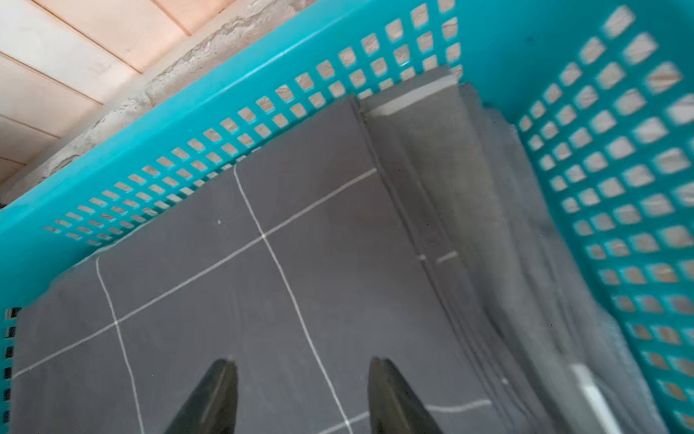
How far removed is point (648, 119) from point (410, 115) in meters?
0.077

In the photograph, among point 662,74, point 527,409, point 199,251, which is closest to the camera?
point 662,74

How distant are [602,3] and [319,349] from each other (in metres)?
0.153

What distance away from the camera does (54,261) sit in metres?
0.203

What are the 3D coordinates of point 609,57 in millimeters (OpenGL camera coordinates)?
(87, 51, -120)

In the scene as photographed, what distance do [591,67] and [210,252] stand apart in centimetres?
17.4

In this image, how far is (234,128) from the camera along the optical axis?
0.513 ft

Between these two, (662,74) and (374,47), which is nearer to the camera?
(662,74)

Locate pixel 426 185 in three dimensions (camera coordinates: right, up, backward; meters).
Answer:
(0.033, 0.013, -0.147)

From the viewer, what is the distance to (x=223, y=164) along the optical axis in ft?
0.579

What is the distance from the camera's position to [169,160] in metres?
0.162

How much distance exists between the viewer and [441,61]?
0.154 meters

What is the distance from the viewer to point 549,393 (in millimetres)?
134

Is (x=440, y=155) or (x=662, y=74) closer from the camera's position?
(x=662, y=74)

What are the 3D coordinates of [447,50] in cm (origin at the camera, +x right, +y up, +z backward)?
(4.4, 6.9, -15.0)

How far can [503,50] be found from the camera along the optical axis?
0.497ft

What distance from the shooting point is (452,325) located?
0.445ft

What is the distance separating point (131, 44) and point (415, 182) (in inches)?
12.45

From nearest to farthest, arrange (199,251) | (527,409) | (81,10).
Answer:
(527,409) < (199,251) < (81,10)

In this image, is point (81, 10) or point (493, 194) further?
point (81, 10)

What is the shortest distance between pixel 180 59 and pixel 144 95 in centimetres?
5.3

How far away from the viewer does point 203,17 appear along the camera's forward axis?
11.72 inches
